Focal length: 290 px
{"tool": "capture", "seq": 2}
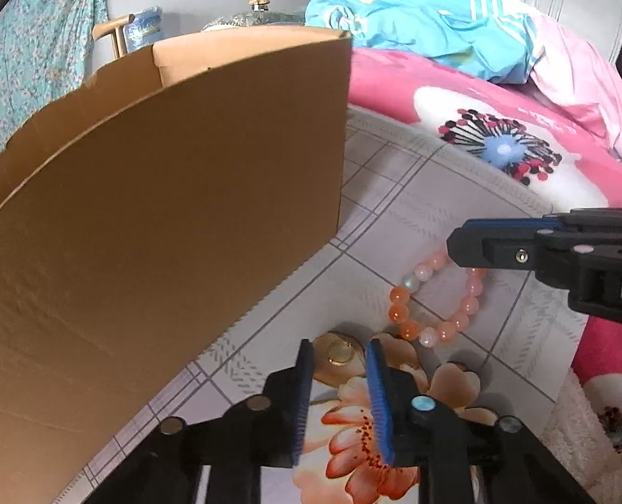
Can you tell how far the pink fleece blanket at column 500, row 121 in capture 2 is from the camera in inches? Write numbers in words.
Eight inches.
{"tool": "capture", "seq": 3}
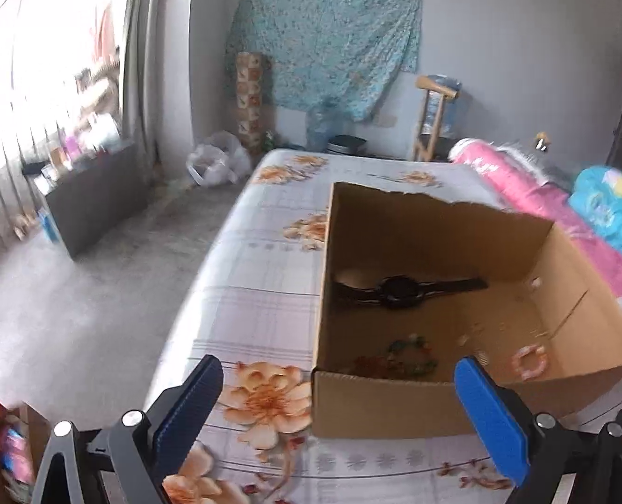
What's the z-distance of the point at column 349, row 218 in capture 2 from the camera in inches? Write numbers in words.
Seven inches.
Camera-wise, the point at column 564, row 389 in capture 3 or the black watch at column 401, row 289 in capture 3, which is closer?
The point at column 564, row 389 in capture 3.
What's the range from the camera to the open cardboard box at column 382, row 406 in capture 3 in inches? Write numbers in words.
Five inches.
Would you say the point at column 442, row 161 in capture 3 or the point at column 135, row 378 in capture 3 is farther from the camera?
The point at column 442, row 161 in capture 3.
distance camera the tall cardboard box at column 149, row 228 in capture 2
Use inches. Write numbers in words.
Three inches.
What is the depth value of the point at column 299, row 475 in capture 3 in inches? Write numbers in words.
Six inches.
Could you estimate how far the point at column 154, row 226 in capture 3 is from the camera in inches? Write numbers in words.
Fifty inches.
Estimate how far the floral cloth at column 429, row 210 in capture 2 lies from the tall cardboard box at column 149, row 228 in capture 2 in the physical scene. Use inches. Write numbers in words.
Six inches.
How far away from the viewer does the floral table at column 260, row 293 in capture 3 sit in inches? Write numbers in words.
Twelve inches.
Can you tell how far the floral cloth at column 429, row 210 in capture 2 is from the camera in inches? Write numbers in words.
Six inches.
